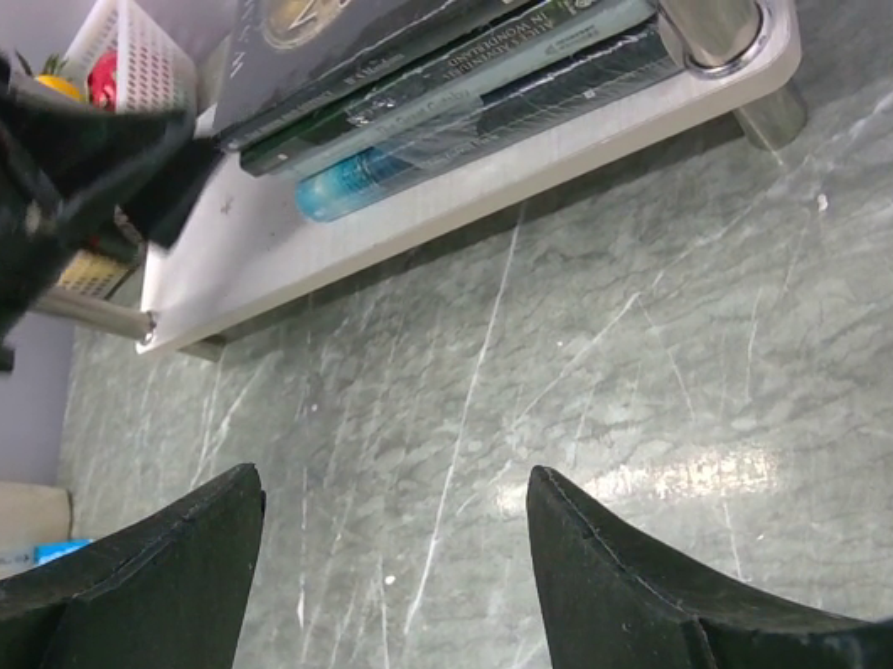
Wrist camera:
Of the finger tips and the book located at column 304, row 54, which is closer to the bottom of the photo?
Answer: the finger tips
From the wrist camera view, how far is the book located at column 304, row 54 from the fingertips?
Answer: 22.3 cm
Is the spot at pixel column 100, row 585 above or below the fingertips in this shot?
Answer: below
